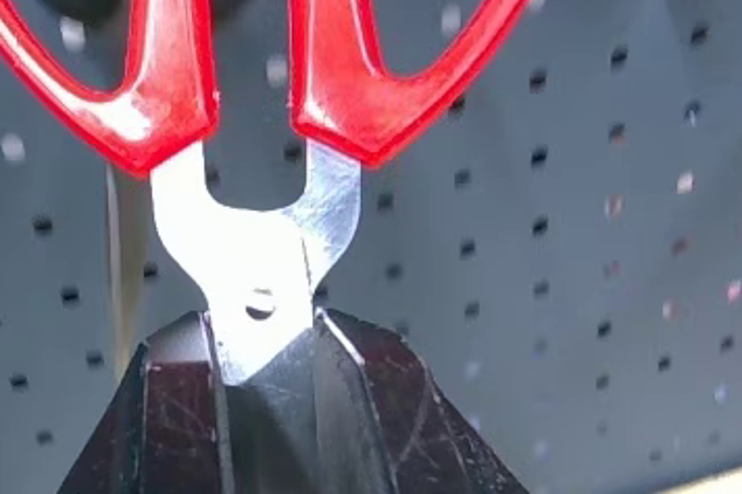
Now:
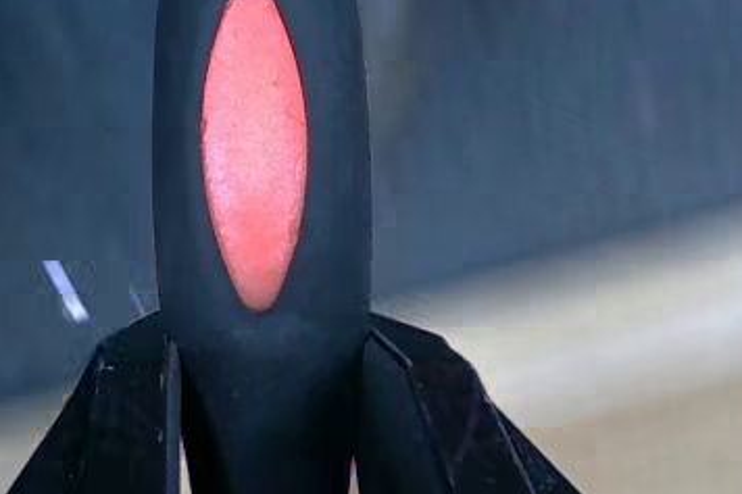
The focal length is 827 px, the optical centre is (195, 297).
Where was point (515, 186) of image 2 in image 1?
hidden
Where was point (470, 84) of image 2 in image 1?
hidden
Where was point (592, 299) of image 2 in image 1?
out of view
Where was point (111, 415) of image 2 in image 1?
on the gripper
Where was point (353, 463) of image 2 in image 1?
on the gripper
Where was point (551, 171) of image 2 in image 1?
hidden
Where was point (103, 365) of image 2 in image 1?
on the gripper
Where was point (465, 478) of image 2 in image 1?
on the gripper
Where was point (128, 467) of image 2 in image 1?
on the gripper
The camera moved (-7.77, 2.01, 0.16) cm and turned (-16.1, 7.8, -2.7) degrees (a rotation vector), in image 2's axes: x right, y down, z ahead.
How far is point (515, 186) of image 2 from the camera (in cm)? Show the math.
Match in image 1: hidden, so can't triangulate
Depth: about 32.2 cm
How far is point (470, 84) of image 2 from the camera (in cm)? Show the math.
Match in image 1: hidden, so can't triangulate
Depth: about 28.3 cm
